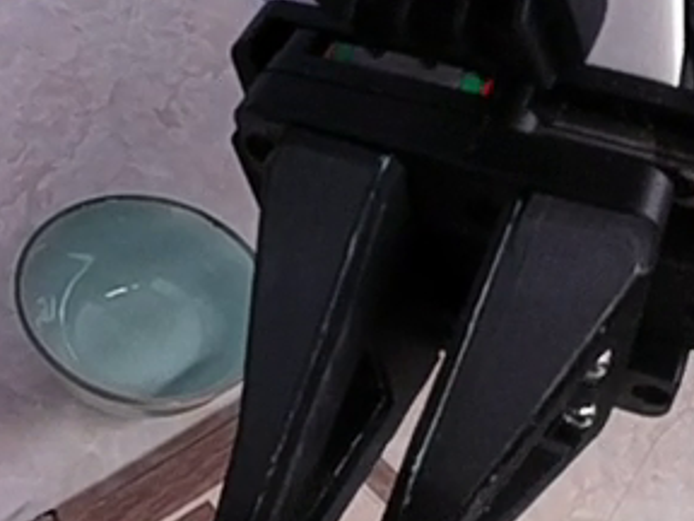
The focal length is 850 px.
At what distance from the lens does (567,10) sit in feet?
0.270

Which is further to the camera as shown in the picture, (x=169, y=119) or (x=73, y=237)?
(x=169, y=119)

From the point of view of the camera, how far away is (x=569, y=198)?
0.114 m

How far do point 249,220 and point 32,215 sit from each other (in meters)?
0.130

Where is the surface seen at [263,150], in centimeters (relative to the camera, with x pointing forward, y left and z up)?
(13.9, 1.4, 1.8)

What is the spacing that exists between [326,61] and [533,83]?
0.046 m

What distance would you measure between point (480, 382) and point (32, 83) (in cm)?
50.2

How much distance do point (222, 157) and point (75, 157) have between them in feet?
0.316

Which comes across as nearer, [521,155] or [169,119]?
[521,155]

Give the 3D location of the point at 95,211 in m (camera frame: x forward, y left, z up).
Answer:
(0.402, 0.122, 0.023)

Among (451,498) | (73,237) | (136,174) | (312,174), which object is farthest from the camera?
(136,174)

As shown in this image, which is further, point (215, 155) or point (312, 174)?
point (215, 155)

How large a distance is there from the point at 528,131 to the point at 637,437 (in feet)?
1.365

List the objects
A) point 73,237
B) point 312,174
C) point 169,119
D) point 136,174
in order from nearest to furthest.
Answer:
point 312,174
point 73,237
point 136,174
point 169,119

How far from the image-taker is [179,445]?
39.9cm

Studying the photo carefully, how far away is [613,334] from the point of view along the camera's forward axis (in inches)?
4.51

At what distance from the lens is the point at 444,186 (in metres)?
0.125

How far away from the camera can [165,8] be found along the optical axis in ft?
2.106

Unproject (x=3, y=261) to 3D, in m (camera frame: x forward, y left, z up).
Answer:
(0.437, 0.185, -0.004)

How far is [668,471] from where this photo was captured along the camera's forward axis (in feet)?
1.566

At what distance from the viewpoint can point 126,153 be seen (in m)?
0.522

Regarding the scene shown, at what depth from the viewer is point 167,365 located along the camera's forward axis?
39.9cm

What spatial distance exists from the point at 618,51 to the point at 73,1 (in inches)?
22.53
